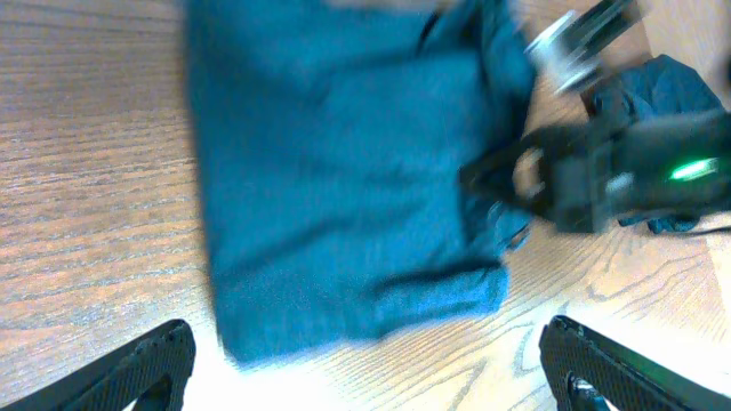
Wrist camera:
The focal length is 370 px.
1. the depth at point x=546, y=131 (centimeters)? Round it.
23 cm
2. Looking at this photo, what's the depth of point x=243, y=393 (centimeters)? Round it.
28 cm
3. In three-dimensional space, how far apart are point x=21, y=196 and point x=411, y=131 (centimeters)? Round it.
31 cm
4. Would point x=35, y=236 be farther from the viewpoint than point x=713, y=249?
no
5. Point x=411, y=131 and point x=21, y=196: which one is nearer to the camera?
point x=21, y=196
